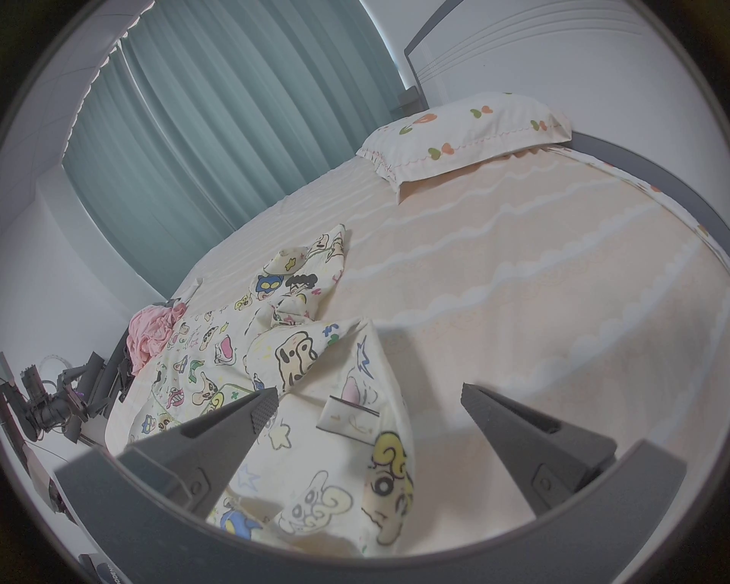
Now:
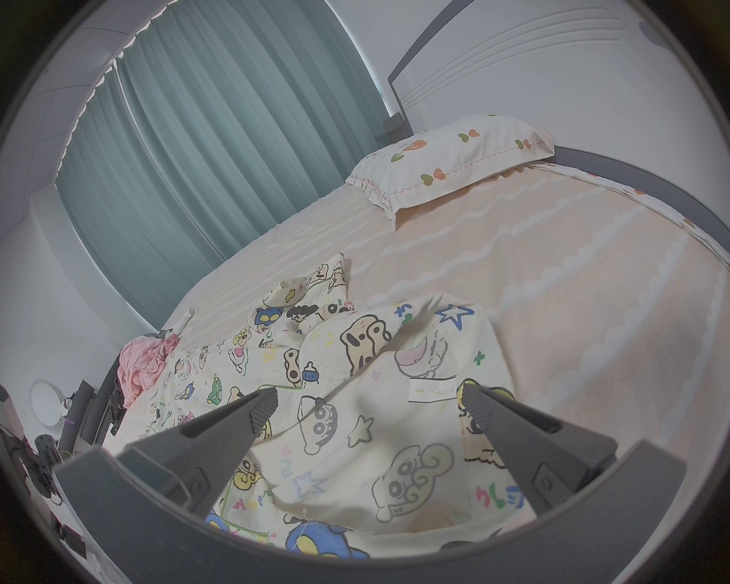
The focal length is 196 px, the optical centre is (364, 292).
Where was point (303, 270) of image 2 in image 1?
[306, 240]
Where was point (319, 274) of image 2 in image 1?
[320, 244]
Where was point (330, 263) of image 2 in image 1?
[331, 233]
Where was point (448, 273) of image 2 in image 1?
[444, 247]
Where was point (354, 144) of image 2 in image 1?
[368, 116]
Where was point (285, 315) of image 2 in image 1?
[285, 283]
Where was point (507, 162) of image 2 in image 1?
[520, 142]
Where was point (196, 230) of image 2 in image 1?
[205, 202]
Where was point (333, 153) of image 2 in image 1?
[345, 125]
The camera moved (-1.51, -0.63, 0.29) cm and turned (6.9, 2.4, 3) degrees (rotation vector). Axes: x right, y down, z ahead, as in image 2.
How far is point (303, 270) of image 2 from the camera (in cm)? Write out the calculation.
Match in image 1: (306, 240)
Lens distortion: small
Without the rotation = (306, 240) rotated by (-6.9, -2.4, -3) degrees = (296, 267)
Shift in x = 296 - 303 = -7 px, too small to triangulate
Depth by eye ≈ 36.5 cm
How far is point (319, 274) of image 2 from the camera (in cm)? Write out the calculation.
Match in image 1: (320, 244)
Lens distortion: small
Without the rotation = (320, 244) rotated by (-6.9, -2.4, -3) degrees = (310, 271)
Shift in x = 310 - 319 = -9 px, too small to triangulate
Depth by eye ≈ 29.0 cm
